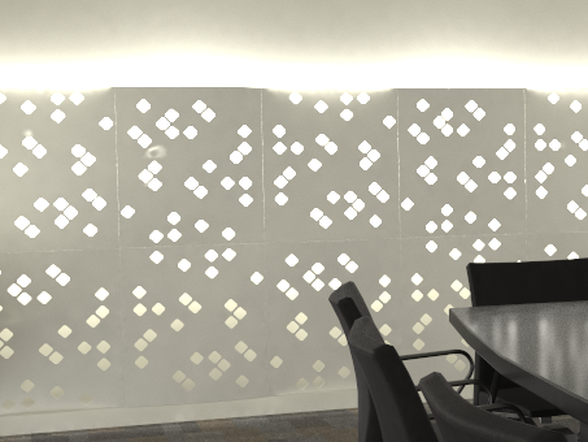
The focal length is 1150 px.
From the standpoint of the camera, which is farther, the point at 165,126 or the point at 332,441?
the point at 165,126

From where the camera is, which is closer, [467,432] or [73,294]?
[467,432]

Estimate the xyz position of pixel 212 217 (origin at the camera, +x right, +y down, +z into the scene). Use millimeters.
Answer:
(-336, -13, 4843)

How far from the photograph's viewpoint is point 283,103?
16.0ft

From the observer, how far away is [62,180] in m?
4.71

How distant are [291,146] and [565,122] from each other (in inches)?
50.1

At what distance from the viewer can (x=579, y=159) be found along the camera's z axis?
5155 mm

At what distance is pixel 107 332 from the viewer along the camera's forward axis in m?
4.76

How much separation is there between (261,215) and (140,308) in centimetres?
64

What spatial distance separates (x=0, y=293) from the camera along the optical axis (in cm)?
467

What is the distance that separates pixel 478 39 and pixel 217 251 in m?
1.53

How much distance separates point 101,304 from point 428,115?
160 cm

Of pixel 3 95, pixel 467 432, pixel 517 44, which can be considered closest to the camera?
pixel 467 432

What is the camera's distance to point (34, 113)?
4.69 meters

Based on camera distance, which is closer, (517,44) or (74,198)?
(74,198)

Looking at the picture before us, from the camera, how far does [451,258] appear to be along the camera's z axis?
506 centimetres

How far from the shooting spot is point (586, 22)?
208 inches

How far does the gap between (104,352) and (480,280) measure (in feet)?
6.16

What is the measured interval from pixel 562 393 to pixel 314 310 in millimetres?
3009

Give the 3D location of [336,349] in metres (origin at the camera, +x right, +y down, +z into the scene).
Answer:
(0.19, 0.55, 4.97)

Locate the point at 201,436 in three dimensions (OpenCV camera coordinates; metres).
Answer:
(-0.37, 0.86, 4.68)

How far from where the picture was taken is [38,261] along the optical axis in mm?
4679

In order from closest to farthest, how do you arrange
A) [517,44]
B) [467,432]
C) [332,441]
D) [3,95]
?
[467,432] → [332,441] → [3,95] → [517,44]
